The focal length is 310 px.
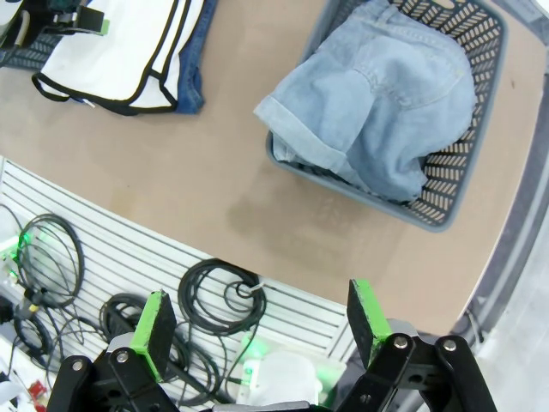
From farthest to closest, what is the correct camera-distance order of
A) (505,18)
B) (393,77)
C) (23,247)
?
(23,247) → (505,18) → (393,77)

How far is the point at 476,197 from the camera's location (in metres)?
0.422

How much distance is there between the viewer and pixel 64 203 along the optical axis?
606mm

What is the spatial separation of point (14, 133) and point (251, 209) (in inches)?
19.81

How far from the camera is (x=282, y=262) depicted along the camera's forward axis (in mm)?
456

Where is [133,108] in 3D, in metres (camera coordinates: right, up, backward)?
(-0.203, 0.152, -0.399)

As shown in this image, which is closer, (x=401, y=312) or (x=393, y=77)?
(x=393, y=77)

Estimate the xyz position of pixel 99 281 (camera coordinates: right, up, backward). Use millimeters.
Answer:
(-407, -155, -638)

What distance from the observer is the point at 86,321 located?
2.141ft

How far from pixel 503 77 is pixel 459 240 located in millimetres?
290

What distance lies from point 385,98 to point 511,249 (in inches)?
60.37

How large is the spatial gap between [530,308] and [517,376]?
0.341 m

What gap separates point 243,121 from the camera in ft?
1.389

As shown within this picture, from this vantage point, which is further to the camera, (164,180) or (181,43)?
(164,180)

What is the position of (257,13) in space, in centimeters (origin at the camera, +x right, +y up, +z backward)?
(-2.5, 29.7, -39.3)

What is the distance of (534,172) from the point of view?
1220 mm

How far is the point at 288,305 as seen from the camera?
2.026 feet

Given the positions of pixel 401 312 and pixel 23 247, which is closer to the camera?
pixel 401 312

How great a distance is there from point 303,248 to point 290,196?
77 millimetres

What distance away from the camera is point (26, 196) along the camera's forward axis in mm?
606

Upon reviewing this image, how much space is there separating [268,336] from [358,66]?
54.6 cm

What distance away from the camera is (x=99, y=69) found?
1.217ft

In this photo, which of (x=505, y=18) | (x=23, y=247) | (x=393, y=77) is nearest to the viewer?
(x=393, y=77)
